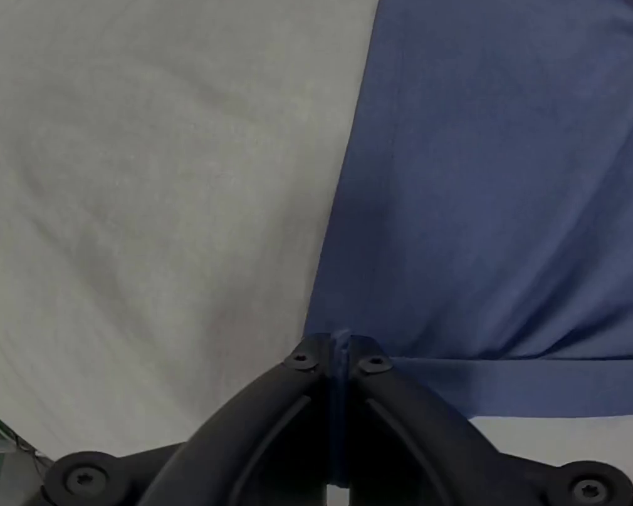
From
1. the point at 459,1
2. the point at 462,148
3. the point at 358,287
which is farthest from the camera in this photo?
the point at 459,1

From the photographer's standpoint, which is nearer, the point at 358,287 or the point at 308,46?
the point at 358,287

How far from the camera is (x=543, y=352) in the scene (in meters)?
0.127

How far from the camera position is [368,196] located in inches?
5.63

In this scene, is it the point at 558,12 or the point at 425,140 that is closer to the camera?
the point at 425,140

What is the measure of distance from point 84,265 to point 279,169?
0.089m

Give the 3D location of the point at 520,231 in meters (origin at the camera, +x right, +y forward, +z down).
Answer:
(0.089, 0.139, -0.006)

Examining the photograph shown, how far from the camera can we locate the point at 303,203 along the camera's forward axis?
0.449 ft

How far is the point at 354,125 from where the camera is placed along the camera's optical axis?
0.153m

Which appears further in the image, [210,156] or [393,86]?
[393,86]

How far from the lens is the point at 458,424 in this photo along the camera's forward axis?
0.220 feet

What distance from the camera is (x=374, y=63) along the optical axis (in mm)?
168

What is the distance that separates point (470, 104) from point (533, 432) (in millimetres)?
159

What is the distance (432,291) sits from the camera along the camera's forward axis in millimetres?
132

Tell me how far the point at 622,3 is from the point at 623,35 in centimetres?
8.0

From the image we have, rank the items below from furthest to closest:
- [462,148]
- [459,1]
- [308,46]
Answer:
[459,1], [308,46], [462,148]

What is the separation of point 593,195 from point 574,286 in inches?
2.10

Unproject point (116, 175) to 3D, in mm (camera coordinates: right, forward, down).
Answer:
(-88, 138, -30)

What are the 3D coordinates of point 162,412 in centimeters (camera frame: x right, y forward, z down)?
(-5.2, 10.9, 5.6)

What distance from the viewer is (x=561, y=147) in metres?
0.155

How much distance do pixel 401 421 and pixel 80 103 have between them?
0.654 ft

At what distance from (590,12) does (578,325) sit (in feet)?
0.956

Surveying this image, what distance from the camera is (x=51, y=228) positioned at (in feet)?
0.420
